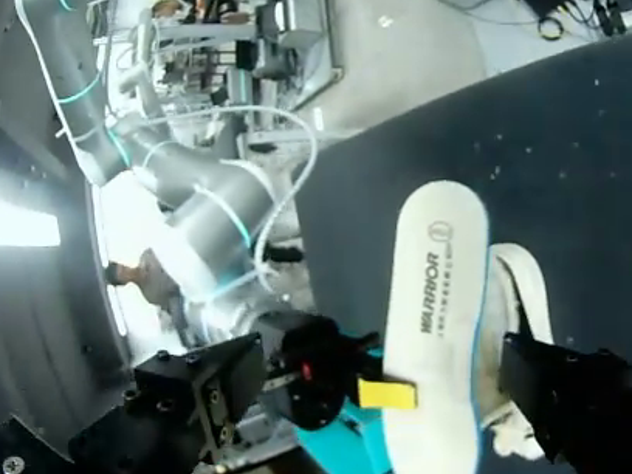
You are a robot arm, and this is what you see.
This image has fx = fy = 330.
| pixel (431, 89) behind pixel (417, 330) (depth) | 102.4 centimeters. |
